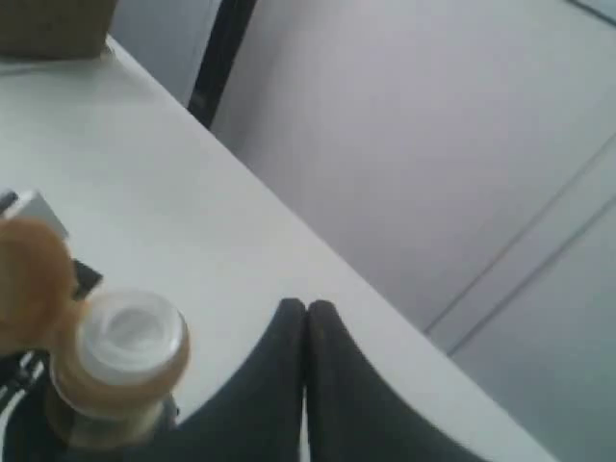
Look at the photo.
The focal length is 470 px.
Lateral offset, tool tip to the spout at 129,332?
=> 5cm left.
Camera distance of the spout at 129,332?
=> Approximately 14cm.
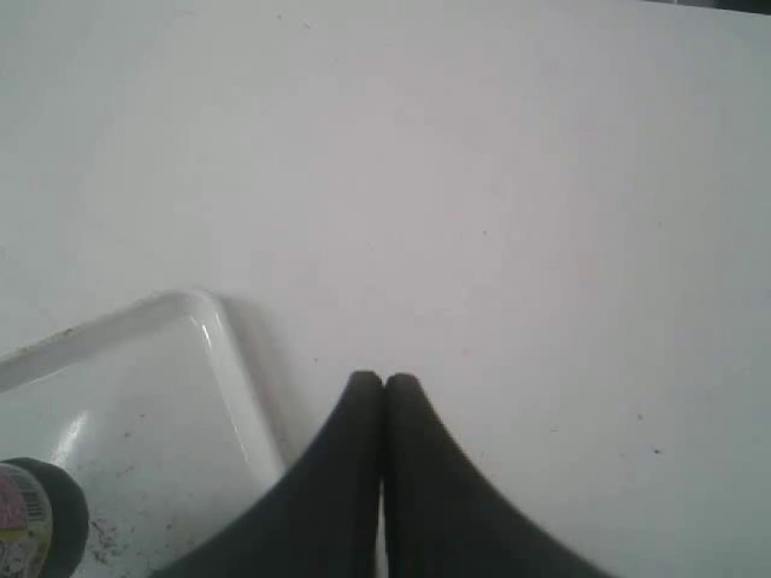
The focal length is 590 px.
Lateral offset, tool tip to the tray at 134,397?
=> 14cm left.
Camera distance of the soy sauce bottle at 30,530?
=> Approximately 23cm.
